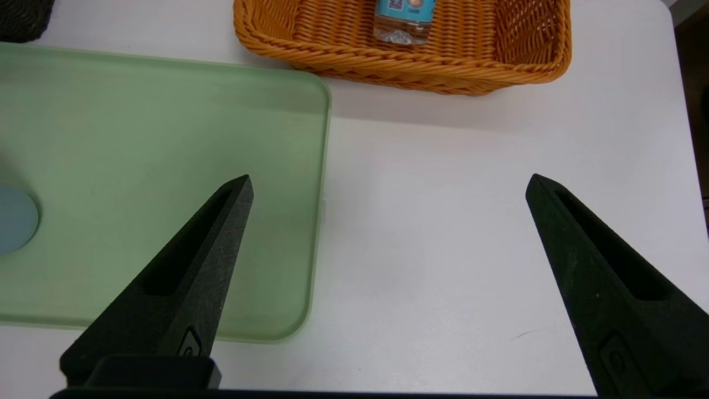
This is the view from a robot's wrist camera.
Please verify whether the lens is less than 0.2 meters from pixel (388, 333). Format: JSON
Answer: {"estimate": false}
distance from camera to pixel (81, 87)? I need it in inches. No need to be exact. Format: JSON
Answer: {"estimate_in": 14}
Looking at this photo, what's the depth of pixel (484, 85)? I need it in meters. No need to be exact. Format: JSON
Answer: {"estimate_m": 0.35}
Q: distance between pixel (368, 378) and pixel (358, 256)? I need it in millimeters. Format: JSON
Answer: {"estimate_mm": 107}
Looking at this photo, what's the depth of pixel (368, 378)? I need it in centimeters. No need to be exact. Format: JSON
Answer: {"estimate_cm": 32}
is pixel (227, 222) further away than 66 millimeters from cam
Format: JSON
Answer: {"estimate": true}
